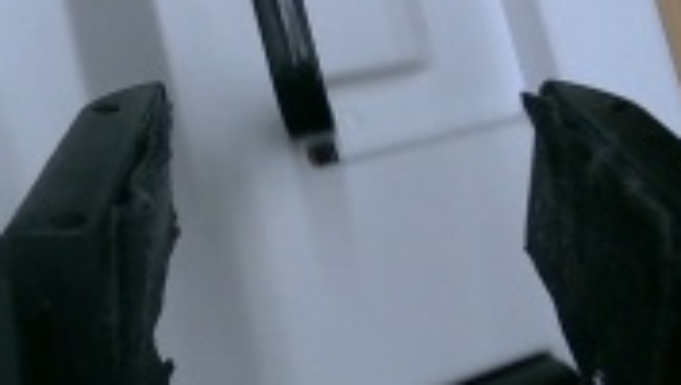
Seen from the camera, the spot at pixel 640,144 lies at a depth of 9 cm.
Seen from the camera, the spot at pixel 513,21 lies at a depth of 18 cm.
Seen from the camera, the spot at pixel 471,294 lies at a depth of 17 cm.
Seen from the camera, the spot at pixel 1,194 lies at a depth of 14 cm.
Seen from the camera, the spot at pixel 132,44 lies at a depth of 15 cm.
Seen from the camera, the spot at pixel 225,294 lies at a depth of 15 cm.
